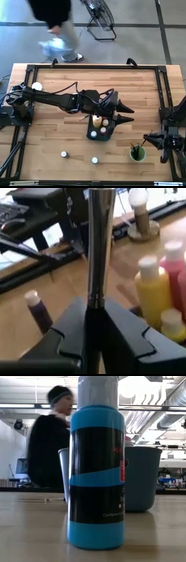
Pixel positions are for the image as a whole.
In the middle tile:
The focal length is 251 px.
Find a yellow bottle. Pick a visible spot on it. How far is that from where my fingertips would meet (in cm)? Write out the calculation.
Where the fingertips would meet: at (96, 305), depth ≈ 10.9 cm
Yellow bottle: at (152, 290), depth ≈ 35.1 cm
Ahead = object depth - fingertip depth = 35.1 - 10.9 = 24.2 cm
Right of the fingertips ≈ 10.3 cm
Down from the fingertips ≈ 2.1 cm
Distance = √(ahead² + right² + down²) = √(24.2² + 10.3² + 2.1²) = 26.4 cm
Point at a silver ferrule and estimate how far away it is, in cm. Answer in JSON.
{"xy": [93, 294], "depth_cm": 9.0}
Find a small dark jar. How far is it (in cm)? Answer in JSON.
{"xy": [38, 308], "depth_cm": 52.5}
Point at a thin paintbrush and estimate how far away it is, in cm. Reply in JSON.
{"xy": [99, 223], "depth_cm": 7.8}
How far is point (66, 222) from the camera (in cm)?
113.4
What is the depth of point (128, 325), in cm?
7.6
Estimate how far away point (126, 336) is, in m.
0.069
